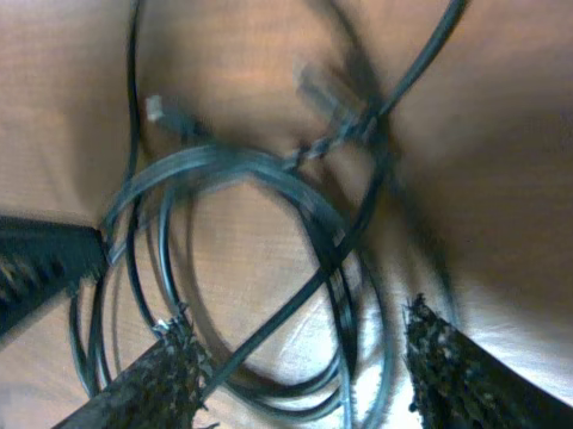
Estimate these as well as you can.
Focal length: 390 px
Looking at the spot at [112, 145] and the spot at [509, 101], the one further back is the spot at [112, 145].
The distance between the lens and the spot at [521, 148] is 11.3 cm.
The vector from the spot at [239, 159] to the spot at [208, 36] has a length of 6.3 cm.
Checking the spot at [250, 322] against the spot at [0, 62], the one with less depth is the spot at [250, 322].
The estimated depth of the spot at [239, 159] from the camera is 16.8 cm.
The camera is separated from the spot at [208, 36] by 18.0 cm.
